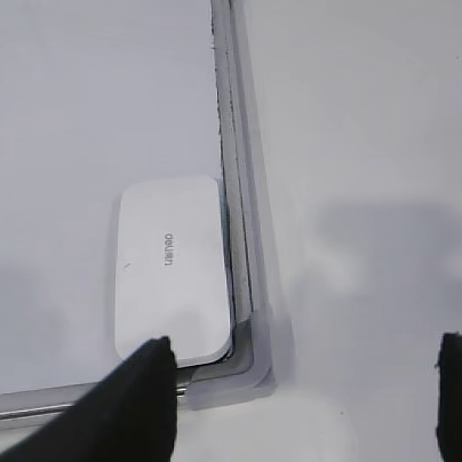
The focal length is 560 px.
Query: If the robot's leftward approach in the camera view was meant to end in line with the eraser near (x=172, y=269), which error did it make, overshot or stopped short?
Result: stopped short
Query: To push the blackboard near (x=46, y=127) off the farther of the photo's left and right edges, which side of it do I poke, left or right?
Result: left
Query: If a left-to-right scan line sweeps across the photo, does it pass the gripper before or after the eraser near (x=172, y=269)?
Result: after
